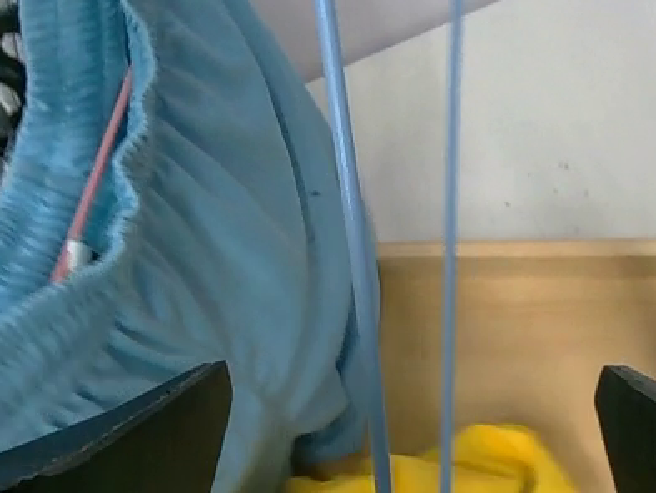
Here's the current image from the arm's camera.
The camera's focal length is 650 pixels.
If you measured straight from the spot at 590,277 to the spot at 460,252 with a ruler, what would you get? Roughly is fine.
11 cm

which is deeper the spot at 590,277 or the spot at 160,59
the spot at 590,277

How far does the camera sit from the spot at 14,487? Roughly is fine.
7 cm

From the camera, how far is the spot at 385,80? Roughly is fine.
72 cm

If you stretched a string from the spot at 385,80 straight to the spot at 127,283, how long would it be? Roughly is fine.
52 cm

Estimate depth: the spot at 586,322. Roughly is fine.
52 cm

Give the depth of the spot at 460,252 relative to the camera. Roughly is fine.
55 cm

